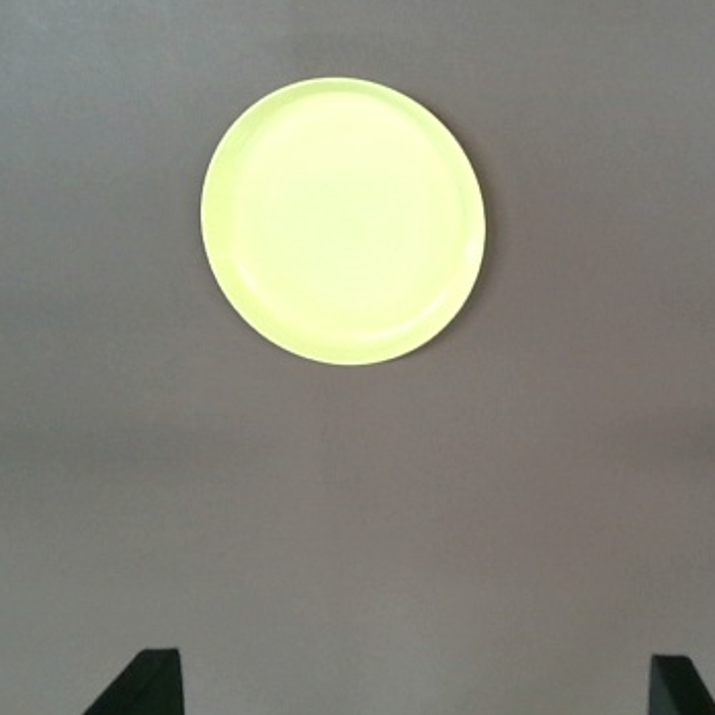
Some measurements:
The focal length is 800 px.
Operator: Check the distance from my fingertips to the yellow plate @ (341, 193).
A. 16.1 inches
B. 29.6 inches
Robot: A.
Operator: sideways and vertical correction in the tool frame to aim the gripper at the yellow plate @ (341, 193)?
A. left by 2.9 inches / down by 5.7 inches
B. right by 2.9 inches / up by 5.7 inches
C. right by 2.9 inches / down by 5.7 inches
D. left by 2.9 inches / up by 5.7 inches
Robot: D.
